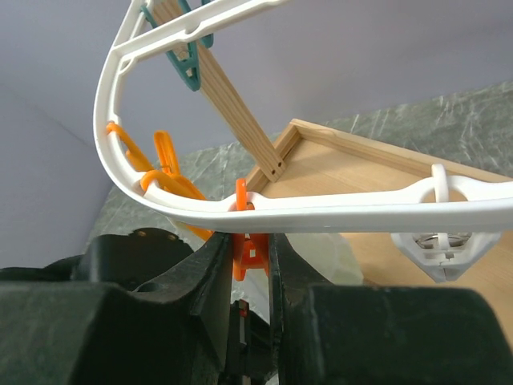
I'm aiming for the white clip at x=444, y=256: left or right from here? Right
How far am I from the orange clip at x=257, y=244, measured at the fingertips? 37 mm
